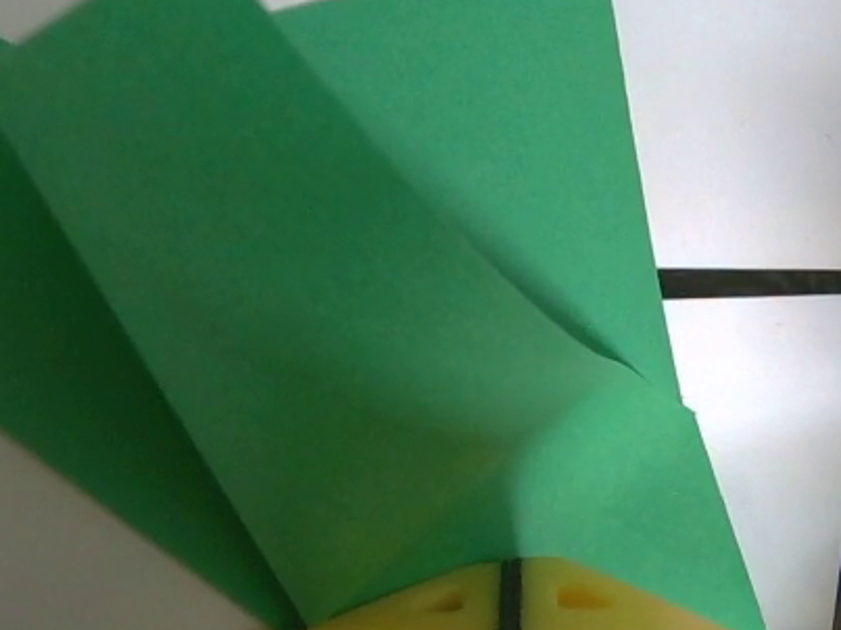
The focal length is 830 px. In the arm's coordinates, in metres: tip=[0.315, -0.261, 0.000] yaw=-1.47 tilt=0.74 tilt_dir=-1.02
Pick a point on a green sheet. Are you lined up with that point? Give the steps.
Green sheet: pixel (399, 420)
Going straight down, the gripper lands at: (502, 592)
Offset right in the image: about -0.015 m
Offset up in the image: about 0.024 m
Image right, in the arm's axes = (cos(yaw), sin(yaw)) = (cos(-1.47), sin(-1.47)) = (0.101, -0.995)
Image up, in the arm's axes = (-sin(yaw), cos(yaw)) = (0.995, 0.101)
Move = offset right * image right + offset up * image up = -0.015 * (0.101, -0.995) + 0.024 * (0.995, 0.101) = (0.022, 0.017) m
New position = tip + move = (0.315, -0.261) + (0.022, 0.017) = (0.337, -0.244) m
Distance to move = sqrt(0.022^2 + 0.017^2) = 0.028 m
Lined up (within 0.02 m)? 0.028 >= 0.02, so no
